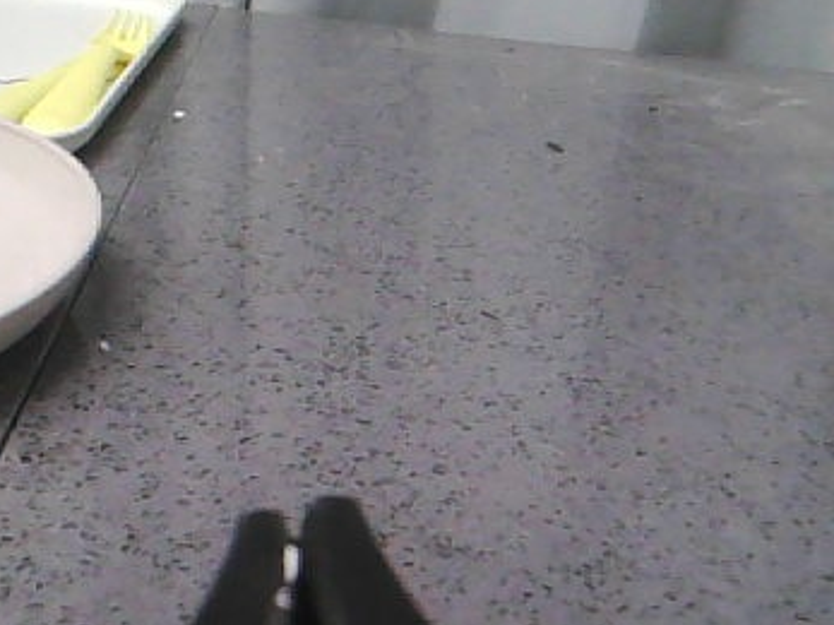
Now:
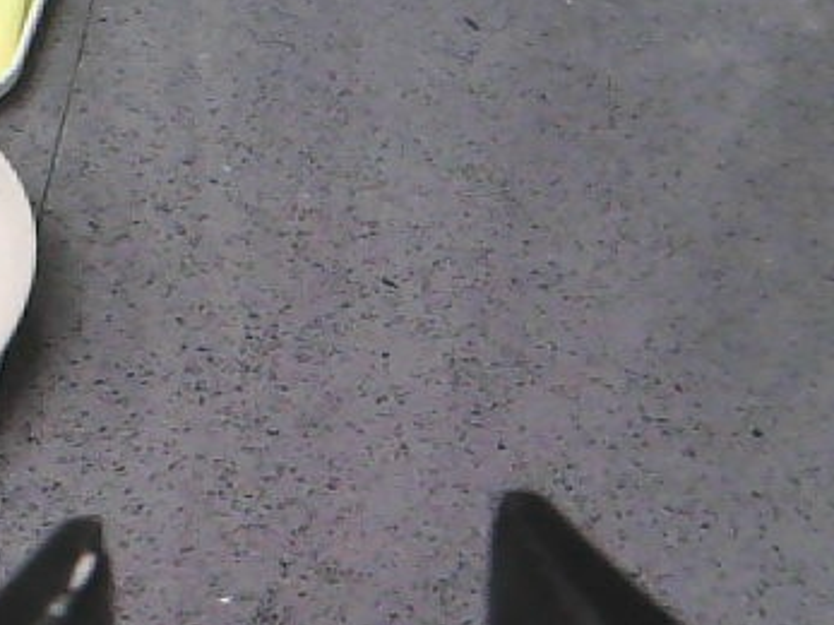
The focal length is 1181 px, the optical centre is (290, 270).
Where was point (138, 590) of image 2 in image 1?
[201, 544]
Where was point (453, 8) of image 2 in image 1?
[533, 136]
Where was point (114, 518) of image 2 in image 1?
[172, 479]
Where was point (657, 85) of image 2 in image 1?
[758, 199]
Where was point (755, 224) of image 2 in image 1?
out of view
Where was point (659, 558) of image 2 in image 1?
out of view
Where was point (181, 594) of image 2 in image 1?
hidden
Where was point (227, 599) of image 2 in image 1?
hidden
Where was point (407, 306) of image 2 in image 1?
[512, 334]
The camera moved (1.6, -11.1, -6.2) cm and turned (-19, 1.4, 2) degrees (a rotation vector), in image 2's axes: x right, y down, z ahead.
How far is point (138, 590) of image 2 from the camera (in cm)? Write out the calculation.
Same point in image 1: (201, 544)
Lens distortion: small
With the camera's turn undone = (201, 544) rotated by (19, -1.4, -2) degrees = (176, 151)
Disparity in y = 151 - 590 = -439 px
Pixels from centre = 151 - 270 = -119 px
Depth = (focal length * move down - pixels from centre * move ahead) / disparity = (1181 * (-11.1) - (-119) * (-6.2)) / (-439) = (-13109.1 - 737.8) / (-439) = -13846.9 / (-439) = 31.5 cm
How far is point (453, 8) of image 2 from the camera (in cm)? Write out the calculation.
Same point in image 1: (533, 136)
Lens distortion: small
With the camera's turn undone = (533, 136) rotated by (19, -1.4, -2) degrees = (513, -300)
Disparity in y = -300 - 8 = -308 px
Pixels from centre = -300 - 270 = -570 px
Depth = (focal length * move down - pixels from centre * move ahead) / disparity = (1181 * (-11.1) - (-570) * (-6.2)) / (-308) = (-13109.1 - 3534) / (-308) = -16643.1 / (-308) = 54.0 cm
